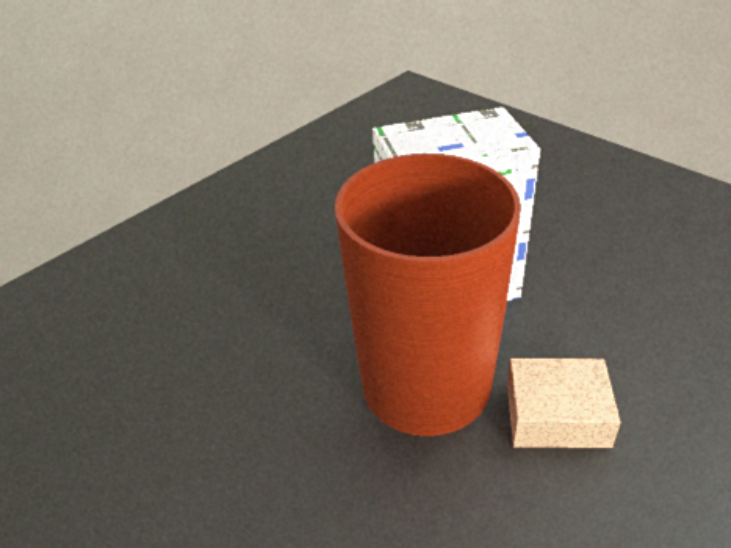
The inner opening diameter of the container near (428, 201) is 4 inches.
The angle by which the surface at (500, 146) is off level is 1°.
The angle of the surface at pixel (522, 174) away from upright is 0°.
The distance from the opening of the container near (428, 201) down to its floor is 6 inches.
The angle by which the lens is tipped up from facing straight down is 49°.
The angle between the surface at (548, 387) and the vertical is 90°.
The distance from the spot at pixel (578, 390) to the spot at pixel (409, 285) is 6 inches.
